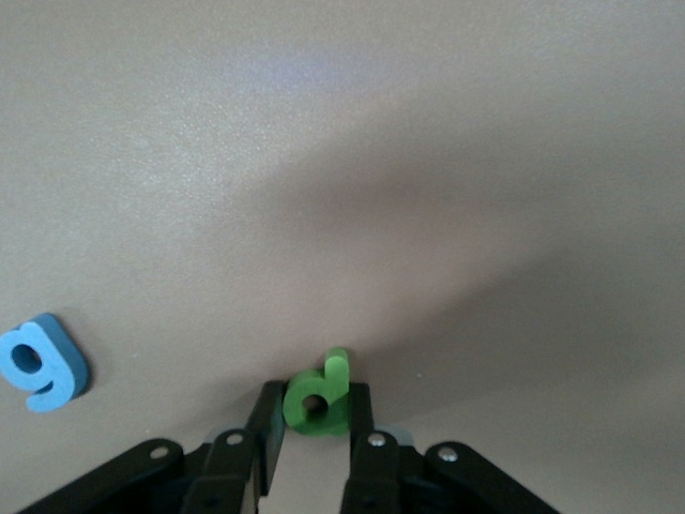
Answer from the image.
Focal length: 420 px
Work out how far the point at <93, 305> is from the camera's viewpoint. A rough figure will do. About 6 inches.
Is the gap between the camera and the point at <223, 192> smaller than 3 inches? No.
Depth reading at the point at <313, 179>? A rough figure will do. About 6 inches.
